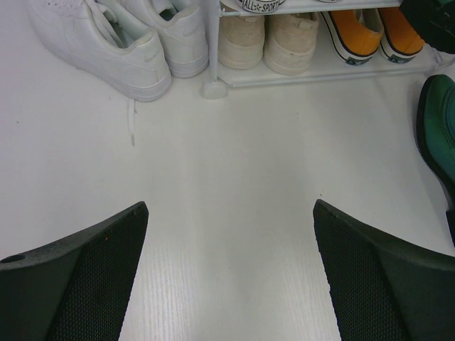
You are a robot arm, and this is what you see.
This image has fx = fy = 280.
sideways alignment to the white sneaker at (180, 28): Left: 65 millimetres.
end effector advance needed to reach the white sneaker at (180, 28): 300 millimetres.
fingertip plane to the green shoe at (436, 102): 274 millimetres.
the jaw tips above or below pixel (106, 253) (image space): Above.
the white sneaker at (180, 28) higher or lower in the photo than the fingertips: Higher.
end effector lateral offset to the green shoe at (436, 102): Right: 322 millimetres.
